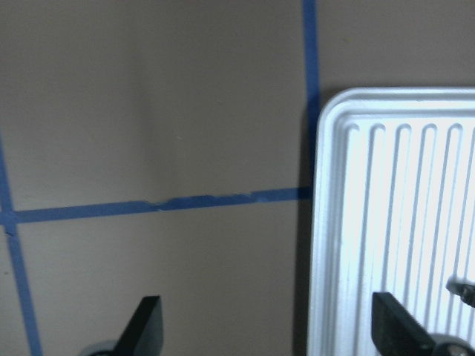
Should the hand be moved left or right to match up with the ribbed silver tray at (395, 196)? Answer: Right for the ribbed silver tray at (395, 196).
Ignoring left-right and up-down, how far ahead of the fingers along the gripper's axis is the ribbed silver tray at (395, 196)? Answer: 11.2 cm from the fingertips.
